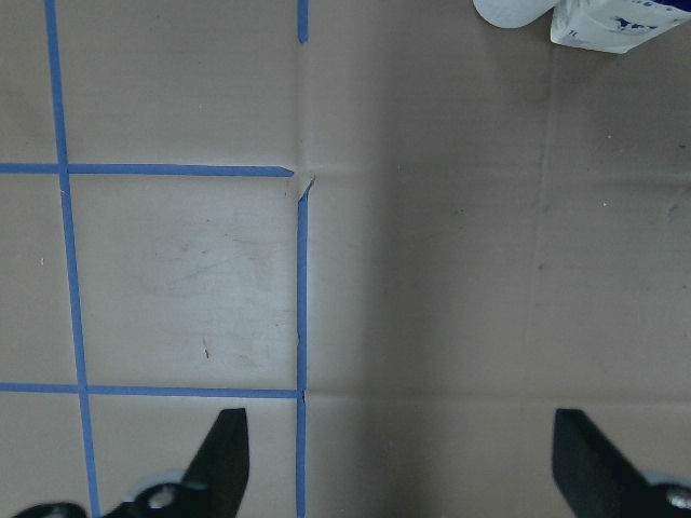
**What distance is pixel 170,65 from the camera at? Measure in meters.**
0.485m

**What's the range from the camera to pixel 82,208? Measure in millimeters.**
513mm

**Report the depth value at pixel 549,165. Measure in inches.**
19.6in

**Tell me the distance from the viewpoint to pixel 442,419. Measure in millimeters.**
550mm

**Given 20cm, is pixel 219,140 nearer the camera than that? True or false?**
false

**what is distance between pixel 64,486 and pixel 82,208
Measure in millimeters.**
322mm

